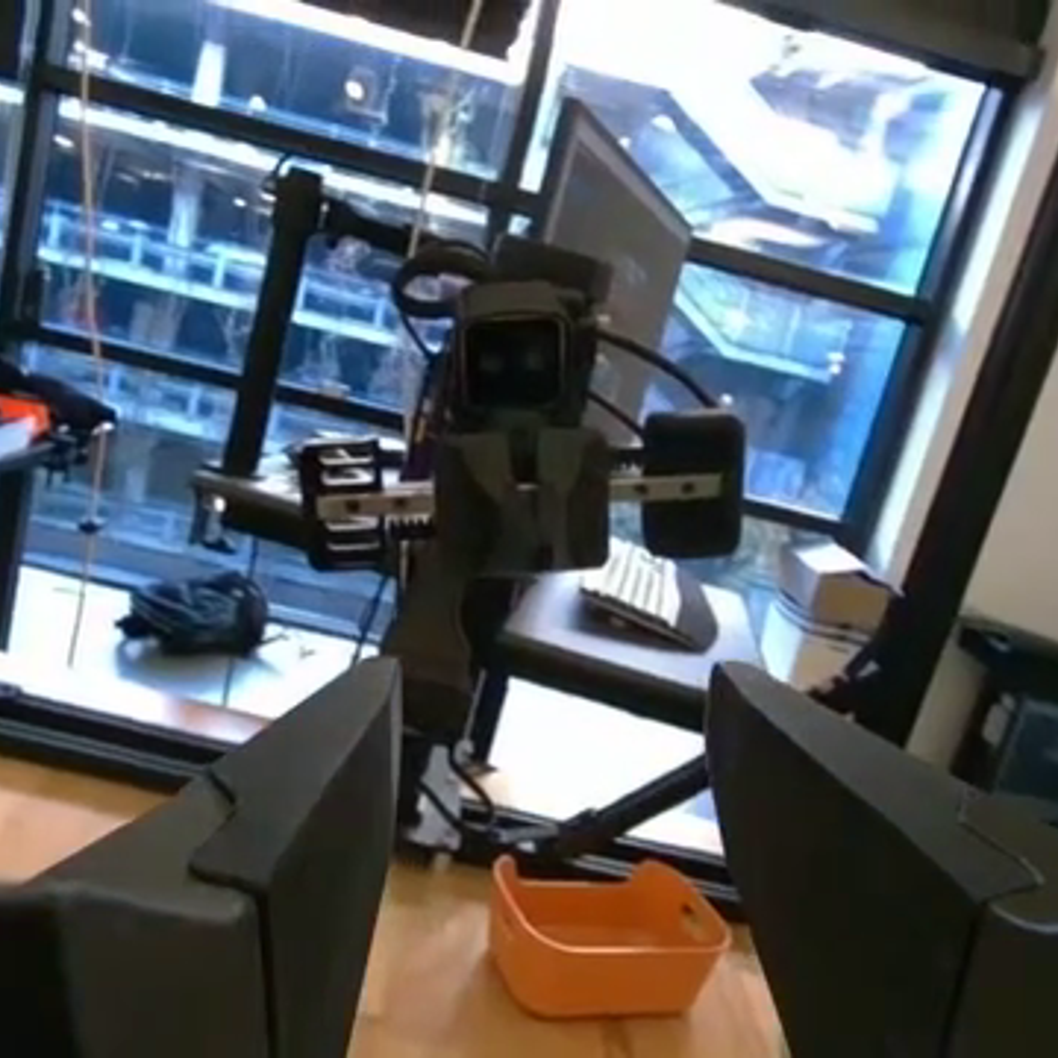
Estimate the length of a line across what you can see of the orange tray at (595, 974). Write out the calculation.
Actual size ~ 16.4 cm
Edge pixels: (490, 934), (728, 944)
Size in the image = sqrt((728 - 490)**2 + (944 - 934)**2) = 238 px
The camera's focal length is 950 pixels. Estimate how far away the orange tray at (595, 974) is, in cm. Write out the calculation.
Depth = focal length * actual size / size in the image = 950 * 16.4 / 238 = 65.5 cm
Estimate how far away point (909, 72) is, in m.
3.442
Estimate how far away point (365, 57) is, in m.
3.339
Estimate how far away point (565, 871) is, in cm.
75.6
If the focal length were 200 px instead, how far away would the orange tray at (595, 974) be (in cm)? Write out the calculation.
Depth = focal length * actual size / size in the image = 200 * 16.4 / 238 = 13.8 cm
